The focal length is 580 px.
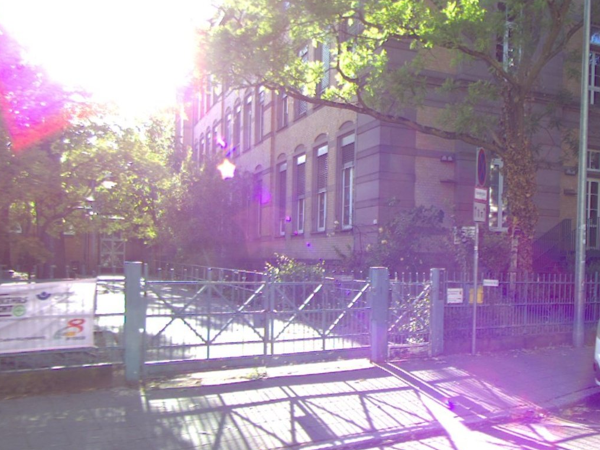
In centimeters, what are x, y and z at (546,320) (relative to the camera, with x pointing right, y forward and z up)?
(484, 1109, -180)

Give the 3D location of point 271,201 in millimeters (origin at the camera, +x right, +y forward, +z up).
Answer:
(-1255, 26294, 969)

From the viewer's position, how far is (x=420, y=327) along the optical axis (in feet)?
29.1

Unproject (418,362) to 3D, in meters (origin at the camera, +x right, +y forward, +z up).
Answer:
(1.71, 8.16, -1.89)

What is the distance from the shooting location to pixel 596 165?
67.3ft

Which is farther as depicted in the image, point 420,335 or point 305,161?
point 305,161

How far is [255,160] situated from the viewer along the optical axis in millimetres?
29077

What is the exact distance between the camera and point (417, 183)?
1737 cm

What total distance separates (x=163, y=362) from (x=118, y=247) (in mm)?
39895

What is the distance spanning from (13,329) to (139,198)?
33244mm

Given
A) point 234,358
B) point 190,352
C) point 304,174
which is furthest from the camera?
point 304,174

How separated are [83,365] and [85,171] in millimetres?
4130

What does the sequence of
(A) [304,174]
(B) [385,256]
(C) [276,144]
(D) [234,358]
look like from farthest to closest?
1. (C) [276,144]
2. (A) [304,174]
3. (B) [385,256]
4. (D) [234,358]

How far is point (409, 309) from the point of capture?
8736mm

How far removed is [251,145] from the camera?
97.2ft

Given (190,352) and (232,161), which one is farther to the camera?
(232,161)

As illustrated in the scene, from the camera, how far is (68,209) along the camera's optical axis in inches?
422

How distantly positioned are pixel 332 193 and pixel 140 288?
541 inches

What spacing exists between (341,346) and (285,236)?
53.5ft

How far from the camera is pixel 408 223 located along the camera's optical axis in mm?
16407

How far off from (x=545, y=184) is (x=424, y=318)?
1147 centimetres

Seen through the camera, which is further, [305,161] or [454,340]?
[305,161]

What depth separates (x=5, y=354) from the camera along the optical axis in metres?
6.68
